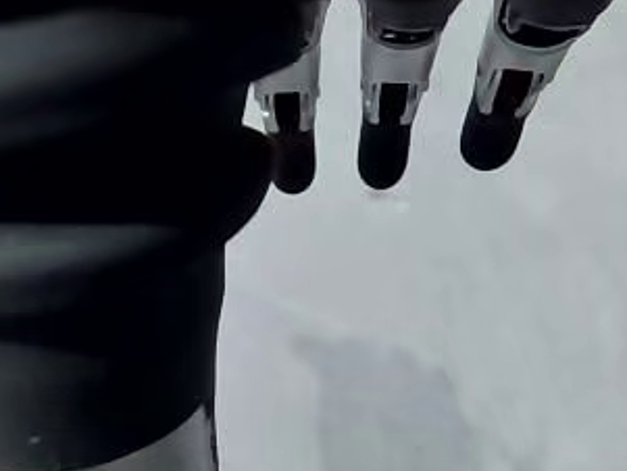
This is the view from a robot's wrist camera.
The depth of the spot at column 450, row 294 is 16.3 inches.
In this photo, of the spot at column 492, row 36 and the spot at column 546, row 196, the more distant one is the spot at column 546, row 196.
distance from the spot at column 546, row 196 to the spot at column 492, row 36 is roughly 16.0 inches
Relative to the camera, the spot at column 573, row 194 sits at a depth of 21.5 inches.
